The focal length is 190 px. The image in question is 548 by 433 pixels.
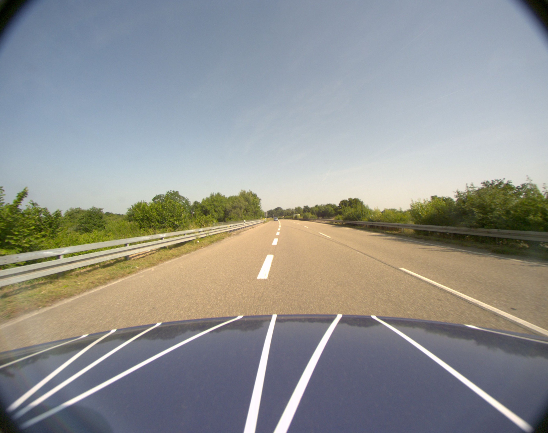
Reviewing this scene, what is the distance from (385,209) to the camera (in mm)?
16889

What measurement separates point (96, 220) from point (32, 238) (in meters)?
64.8

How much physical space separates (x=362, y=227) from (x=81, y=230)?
7384cm

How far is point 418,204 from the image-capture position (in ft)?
40.0

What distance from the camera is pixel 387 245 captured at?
984cm

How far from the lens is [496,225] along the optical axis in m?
7.44

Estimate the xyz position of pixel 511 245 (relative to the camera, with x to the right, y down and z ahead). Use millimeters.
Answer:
(8436, 970, 6861)

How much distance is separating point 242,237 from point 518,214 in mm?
15197

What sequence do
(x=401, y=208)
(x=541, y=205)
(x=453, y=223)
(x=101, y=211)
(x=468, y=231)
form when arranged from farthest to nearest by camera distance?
(x=101, y=211)
(x=401, y=208)
(x=453, y=223)
(x=468, y=231)
(x=541, y=205)

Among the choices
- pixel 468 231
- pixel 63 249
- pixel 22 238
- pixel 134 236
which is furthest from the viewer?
pixel 134 236

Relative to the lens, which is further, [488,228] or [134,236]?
[134,236]

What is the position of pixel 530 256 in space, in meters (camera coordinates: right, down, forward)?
(8.36, 1.22, 6.29)

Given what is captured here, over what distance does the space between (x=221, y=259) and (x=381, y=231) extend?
45.6ft

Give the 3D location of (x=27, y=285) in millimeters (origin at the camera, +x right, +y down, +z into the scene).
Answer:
(-5089, 1374, 3951)

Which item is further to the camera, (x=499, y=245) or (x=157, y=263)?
(x=499, y=245)

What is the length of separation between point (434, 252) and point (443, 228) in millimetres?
2900

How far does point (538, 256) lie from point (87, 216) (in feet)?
263

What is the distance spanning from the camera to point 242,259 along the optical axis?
25.6ft

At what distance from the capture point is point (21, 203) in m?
5.75

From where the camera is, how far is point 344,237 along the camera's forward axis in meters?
14.1

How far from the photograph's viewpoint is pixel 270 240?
13933 mm

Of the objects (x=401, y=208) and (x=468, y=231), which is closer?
(x=468, y=231)

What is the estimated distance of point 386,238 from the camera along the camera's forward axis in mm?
12631
